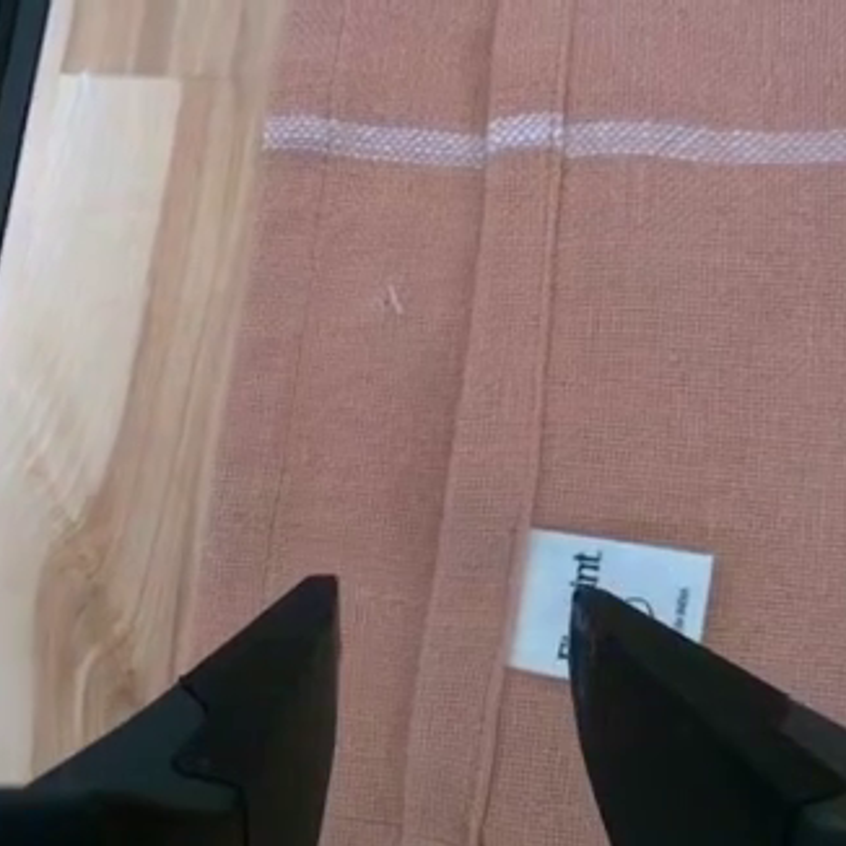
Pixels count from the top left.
Which direction, left or right, in the camera's frame, would you tell someone to slide the white label at 668,577 so it sits level with the gripper side to side?
Left.

If the white label at 668,577 is the target, which direction of camera turn would correct the aim, left or right?
Right.

